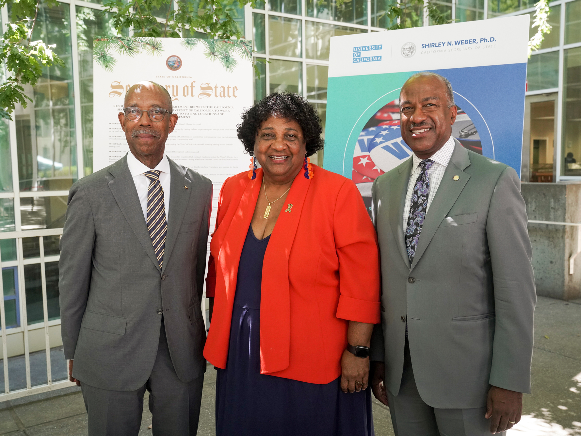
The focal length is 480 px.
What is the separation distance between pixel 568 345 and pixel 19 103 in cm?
607

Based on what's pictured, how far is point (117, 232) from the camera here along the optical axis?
2.14m

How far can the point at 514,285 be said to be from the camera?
6.01 ft

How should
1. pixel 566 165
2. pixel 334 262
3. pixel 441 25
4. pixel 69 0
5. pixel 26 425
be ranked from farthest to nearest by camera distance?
pixel 566 165 → pixel 69 0 → pixel 26 425 → pixel 441 25 → pixel 334 262

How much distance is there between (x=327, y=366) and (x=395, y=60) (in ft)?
6.93

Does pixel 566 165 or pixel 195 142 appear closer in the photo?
pixel 195 142

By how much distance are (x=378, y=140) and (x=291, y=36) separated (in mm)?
4891

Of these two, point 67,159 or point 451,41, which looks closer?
point 451,41

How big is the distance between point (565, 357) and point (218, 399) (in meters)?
3.78

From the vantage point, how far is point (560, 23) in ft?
37.6

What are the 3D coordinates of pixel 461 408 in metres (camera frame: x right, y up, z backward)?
(0.69, -0.77, -1.94)

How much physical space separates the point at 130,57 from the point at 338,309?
2.59 metres

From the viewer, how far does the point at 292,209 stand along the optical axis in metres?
2.16

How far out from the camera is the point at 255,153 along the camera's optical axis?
2301mm

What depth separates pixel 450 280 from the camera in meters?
1.93

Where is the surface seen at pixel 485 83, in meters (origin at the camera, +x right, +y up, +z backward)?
(1.18, 0.82, -2.92)

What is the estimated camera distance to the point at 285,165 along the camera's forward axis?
7.28ft

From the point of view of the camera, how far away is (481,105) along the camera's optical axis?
9.69ft

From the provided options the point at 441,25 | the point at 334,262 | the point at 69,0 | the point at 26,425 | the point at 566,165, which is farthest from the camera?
the point at 566,165

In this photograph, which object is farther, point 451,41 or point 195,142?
point 195,142

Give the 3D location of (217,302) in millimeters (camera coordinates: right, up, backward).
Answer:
(-331, -382, -2213)

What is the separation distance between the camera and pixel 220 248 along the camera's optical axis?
7.42 ft

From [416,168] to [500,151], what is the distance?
1015 millimetres
